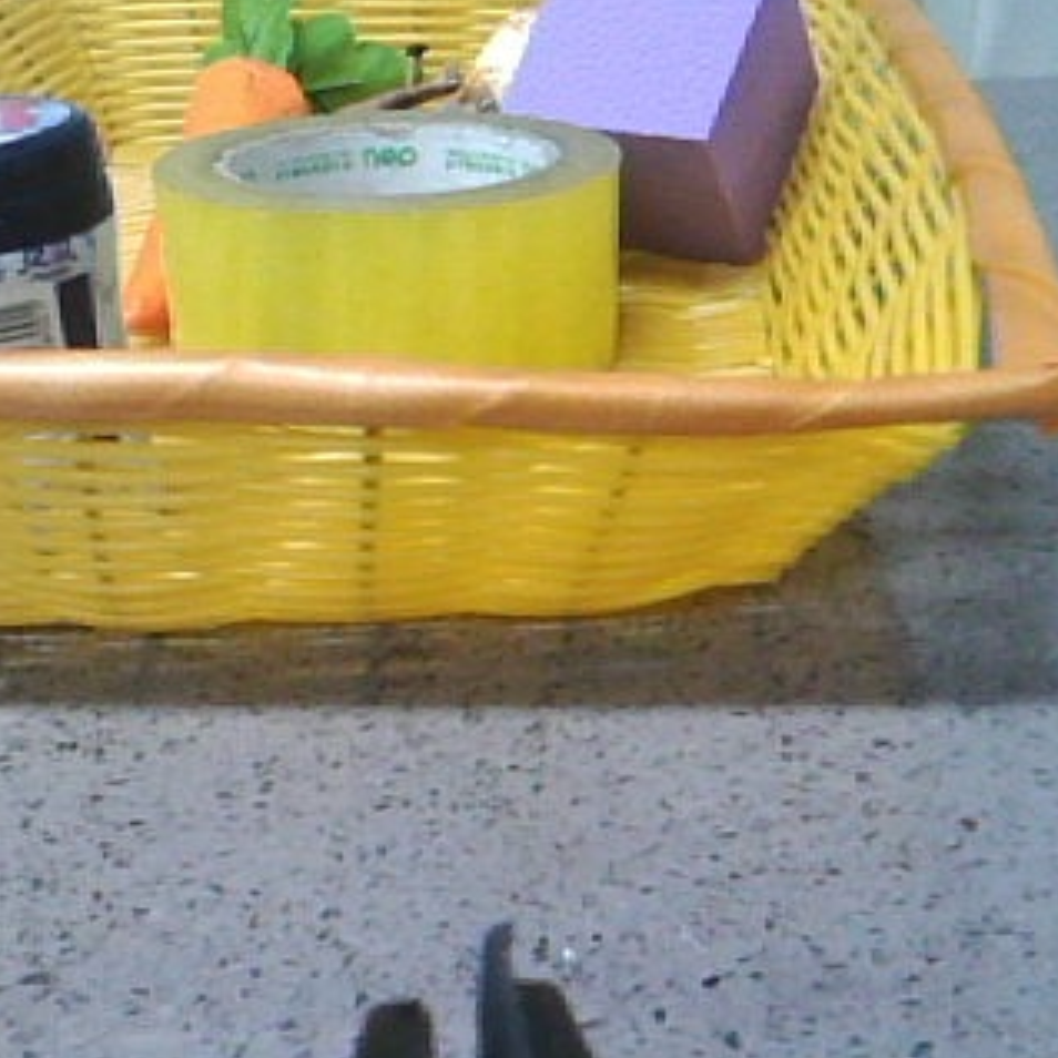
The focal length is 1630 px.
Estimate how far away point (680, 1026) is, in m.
0.215
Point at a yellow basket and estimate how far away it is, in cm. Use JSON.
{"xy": [251, 460], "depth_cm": 25.6}
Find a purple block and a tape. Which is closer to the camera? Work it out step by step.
Purple block: pixel (680, 81), depth ≈ 41.1 cm
Tape: pixel (384, 241), depth ≈ 33.6 cm
Depths: 33.6 < 41.1
Closer: tape
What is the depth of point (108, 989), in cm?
22.6
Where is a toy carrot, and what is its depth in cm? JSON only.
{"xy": [257, 81], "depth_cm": 49.8}
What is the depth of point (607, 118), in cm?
41.4
